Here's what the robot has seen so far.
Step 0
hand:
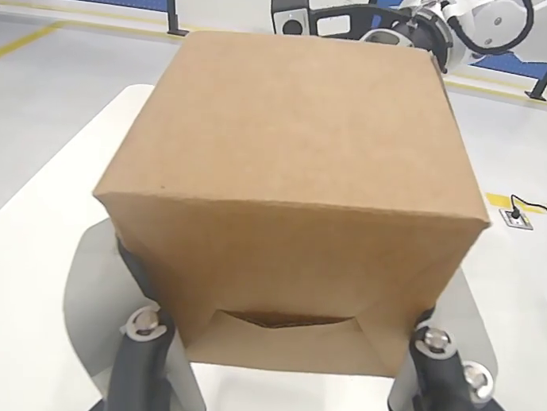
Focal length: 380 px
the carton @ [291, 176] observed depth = 8 centimeters.
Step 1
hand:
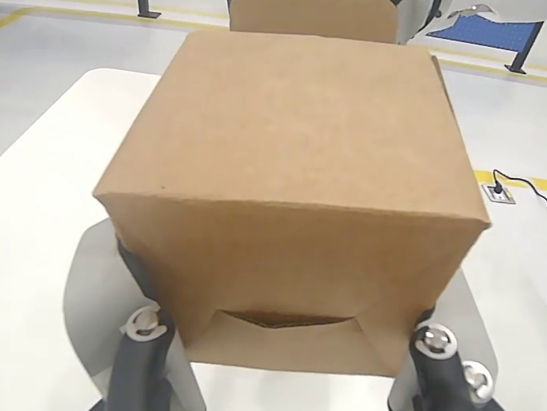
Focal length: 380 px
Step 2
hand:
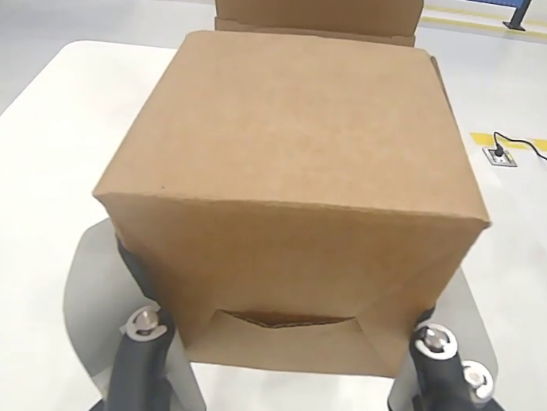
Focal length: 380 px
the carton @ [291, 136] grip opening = 8 centimeters.
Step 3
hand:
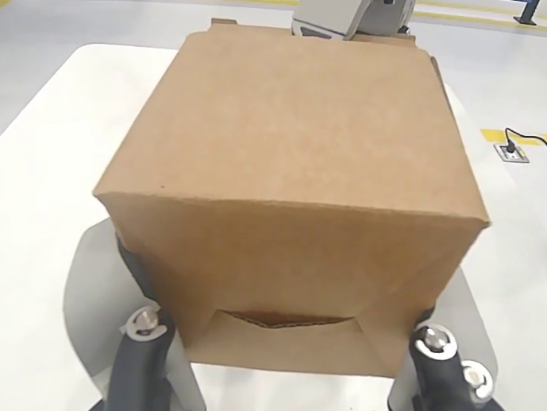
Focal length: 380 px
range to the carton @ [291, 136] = 9 centimeters.
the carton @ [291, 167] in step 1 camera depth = 8 centimeters.
